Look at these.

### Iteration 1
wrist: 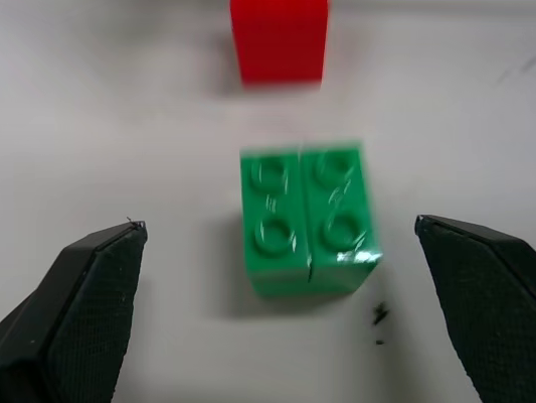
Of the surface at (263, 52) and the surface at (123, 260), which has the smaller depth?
The surface at (123, 260)
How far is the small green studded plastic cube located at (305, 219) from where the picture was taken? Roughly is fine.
10 centimeters

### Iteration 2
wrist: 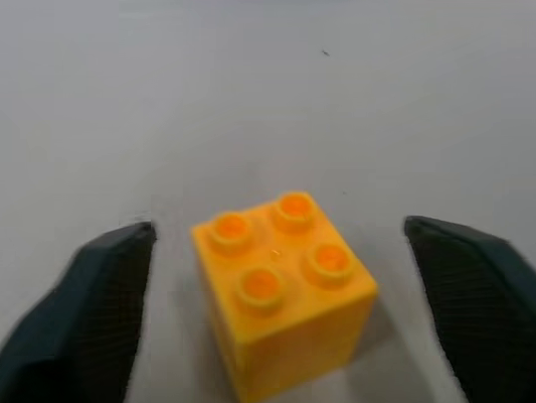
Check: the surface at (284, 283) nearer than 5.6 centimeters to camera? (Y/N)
N

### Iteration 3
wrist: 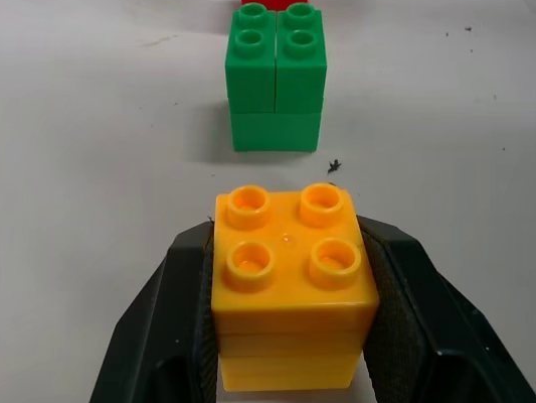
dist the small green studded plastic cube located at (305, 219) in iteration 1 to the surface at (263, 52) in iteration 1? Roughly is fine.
6 centimeters
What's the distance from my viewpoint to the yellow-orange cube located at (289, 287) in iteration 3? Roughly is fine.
7 centimeters
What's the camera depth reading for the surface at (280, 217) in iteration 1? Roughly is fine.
10 centimeters
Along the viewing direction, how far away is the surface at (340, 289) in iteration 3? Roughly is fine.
7 centimeters
